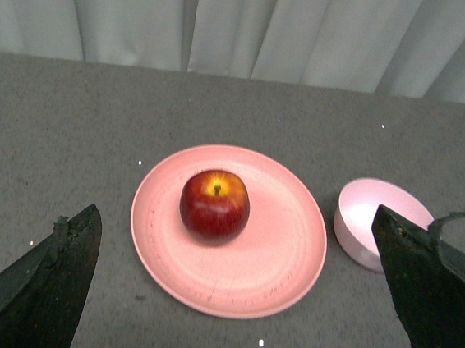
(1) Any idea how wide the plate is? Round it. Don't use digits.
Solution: Twenty-two centimetres
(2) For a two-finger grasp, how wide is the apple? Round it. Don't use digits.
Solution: Seven centimetres
